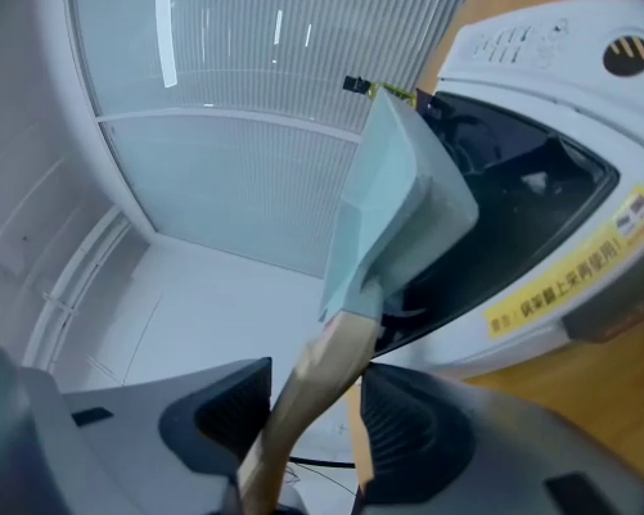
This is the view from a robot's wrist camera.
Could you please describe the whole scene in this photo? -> A two-fingered gripper holds a tool with a pale blue-green, scoop-like head over a tabletop. To the right is a white appliance with a dark glossy panel and a yellow label with Chinese writing. Frosted or ribbed glass panels and pale walls can be seen in the background.
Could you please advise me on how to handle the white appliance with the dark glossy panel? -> Please read its yellow label before use, and avoid knocking or scratching the glossy panel.
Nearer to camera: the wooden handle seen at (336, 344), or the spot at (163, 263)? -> The wooden handle seen at (336, 344)
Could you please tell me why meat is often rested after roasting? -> Resting lets the juices settle back through the meat, so less is lost when it is carved.
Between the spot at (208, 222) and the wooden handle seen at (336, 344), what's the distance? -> 1.43 m
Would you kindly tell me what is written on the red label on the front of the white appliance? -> The label is actually yellow, with Chinese writing.
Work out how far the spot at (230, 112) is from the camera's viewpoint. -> 0.64 m
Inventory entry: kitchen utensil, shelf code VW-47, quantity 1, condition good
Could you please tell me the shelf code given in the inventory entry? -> The shelf code is VW-47.
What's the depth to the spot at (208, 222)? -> 1.24 m
